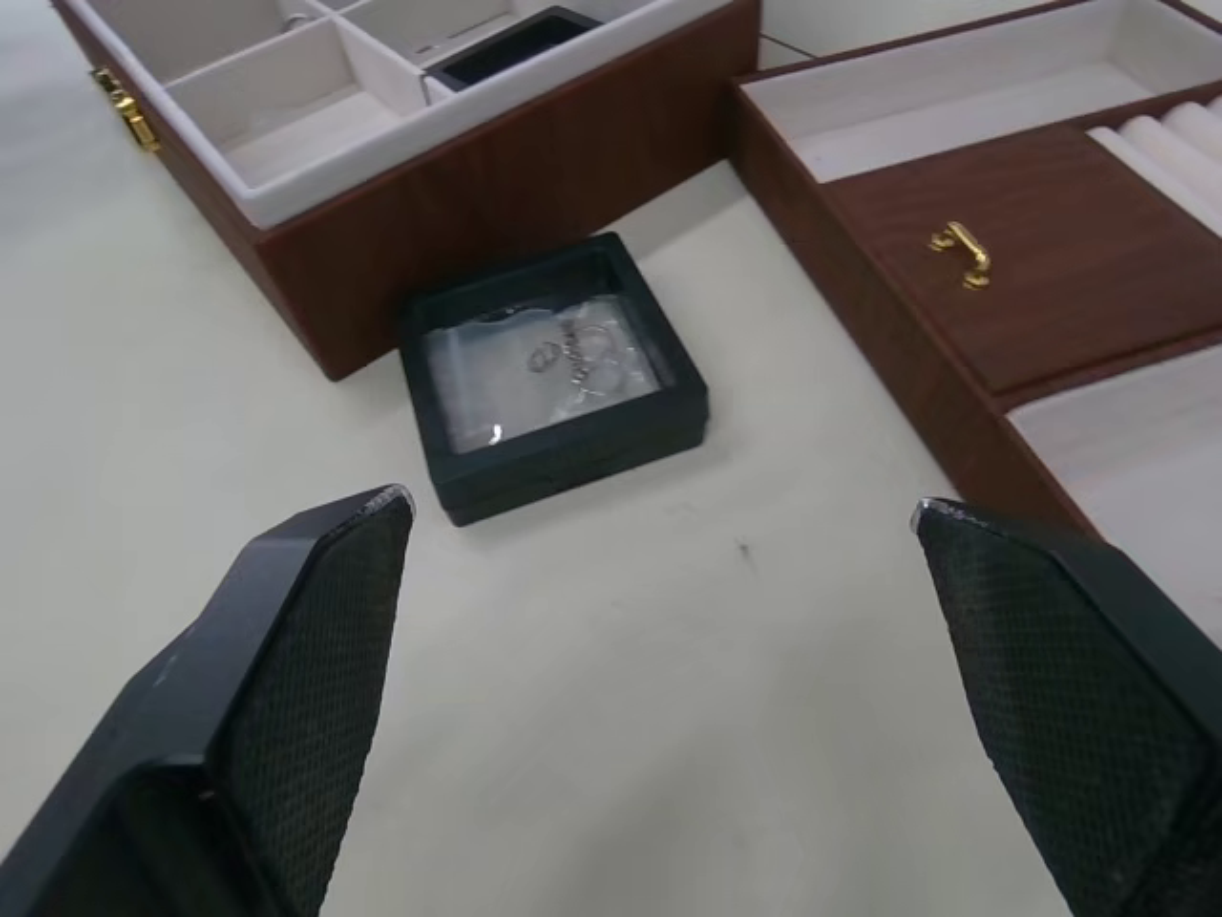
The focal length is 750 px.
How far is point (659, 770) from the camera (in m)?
0.138
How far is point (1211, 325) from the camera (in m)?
0.165
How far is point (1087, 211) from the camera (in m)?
0.188
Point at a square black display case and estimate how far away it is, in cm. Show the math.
Position in the image: (485, 482)
Edge pixels: (416, 419), (673, 331)
Apparent size = √((673 − 416)² + (419 − 331)²) = 272 px
Real size ≈ 6.8 cm
Depth = focal length × real size / apparent size = 750 × 6.8 / 272 = 18.8 cm
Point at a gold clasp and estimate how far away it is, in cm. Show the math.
Position in the image: (104, 77)
Edge pixels: (99, 68), (156, 152)
Apparent size = √((156 − 99)² + (152 − 68)²) = 102 px
Real size ≈ 3.1 cm
Depth = focal length × real size / apparent size = 750 × 3.1 / 102 = 22.8 cm
